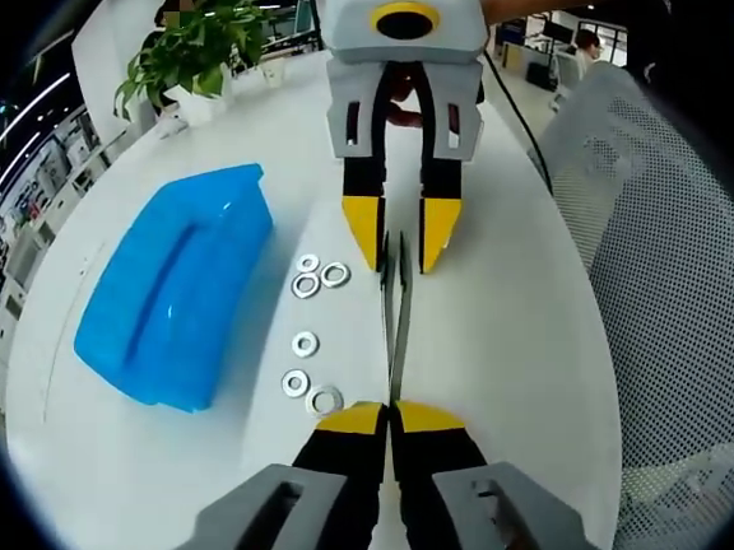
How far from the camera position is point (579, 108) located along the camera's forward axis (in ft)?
0.58

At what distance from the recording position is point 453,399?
0.12 meters

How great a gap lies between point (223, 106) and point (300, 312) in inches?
24.53

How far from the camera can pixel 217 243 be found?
0.14 m

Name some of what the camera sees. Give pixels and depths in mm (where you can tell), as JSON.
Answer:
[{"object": "mesh chair", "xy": [688, 293]}, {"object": "green plant", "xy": [198, 45]}, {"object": "tweezers", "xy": [396, 311], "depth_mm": 152}, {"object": "blue container", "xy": [166, 306], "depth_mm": 168}]

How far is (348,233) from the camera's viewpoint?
0.632 feet

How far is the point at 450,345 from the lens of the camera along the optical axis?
13.6 cm

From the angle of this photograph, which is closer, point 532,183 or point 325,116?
point 532,183

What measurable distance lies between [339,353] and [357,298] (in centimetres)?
3.5

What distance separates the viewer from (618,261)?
155 mm

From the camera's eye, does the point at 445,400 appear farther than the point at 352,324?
No

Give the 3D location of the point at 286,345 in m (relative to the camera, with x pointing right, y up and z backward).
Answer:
(-0.047, -0.040, -0.145)

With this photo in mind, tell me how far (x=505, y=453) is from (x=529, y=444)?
14mm

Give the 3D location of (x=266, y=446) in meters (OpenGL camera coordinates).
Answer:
(-0.053, -0.087, -0.111)

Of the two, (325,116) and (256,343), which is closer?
(256,343)

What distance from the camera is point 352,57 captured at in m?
0.11

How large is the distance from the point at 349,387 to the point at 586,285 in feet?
0.57

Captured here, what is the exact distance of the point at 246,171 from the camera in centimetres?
17.1
